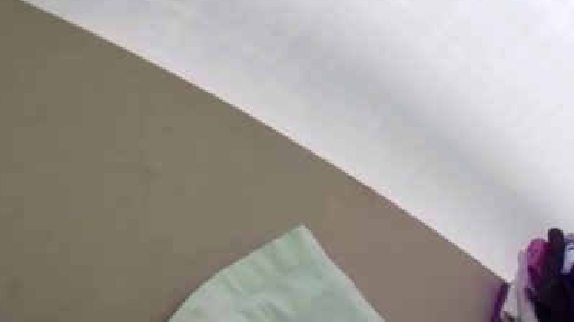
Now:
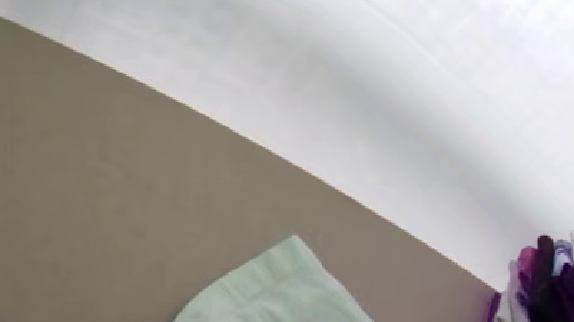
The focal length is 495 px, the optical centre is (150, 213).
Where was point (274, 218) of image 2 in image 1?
[281, 205]
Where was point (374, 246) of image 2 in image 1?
[382, 235]
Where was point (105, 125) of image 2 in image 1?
[107, 106]
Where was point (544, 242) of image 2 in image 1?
[555, 235]
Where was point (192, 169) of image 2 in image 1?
[197, 153]
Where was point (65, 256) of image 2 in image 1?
[61, 249]
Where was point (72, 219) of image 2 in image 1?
[70, 209]
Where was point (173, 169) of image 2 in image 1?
[178, 153]
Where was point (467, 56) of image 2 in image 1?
[486, 43]
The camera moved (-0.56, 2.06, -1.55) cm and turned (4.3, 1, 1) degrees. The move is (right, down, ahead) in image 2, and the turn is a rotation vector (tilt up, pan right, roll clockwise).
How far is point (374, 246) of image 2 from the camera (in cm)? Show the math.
Match in image 1: (382, 235)
Lens distortion: too large to triangulate
Estimated depth: about 56.0 cm
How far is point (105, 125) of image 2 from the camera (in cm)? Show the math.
Match in image 1: (107, 106)
Lens distortion: small
With the camera's turn undone = (107, 106) rotated by (-4.3, -1, -1) degrees = (97, 145)
Parallax in y = 145 - 125 = 20 px
Pixels from centre = 145 - 213 = -68 px
Depth = (focal length * move down - pixels from centre * move ahead) / parallax = (495 * 2.06 - (-68) * (-1.55)) / 20 = (1019.7 - 105.4) / 20 = 914.3 / 20 = 45.7 cm
